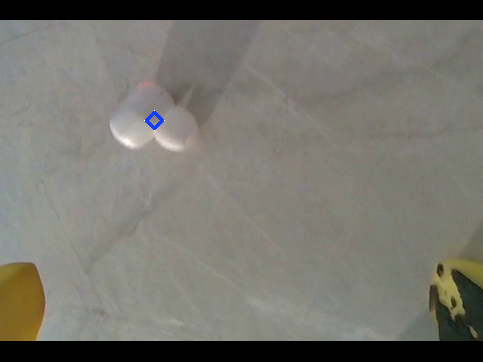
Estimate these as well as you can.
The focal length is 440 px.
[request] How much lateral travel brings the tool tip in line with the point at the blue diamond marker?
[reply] That's 2.2 cm left.
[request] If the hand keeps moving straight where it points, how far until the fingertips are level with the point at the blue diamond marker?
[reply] 4.2 cm from the fingertips.
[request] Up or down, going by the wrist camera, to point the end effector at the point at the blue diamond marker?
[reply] It has to go up to point at the point at the blue diamond marker.
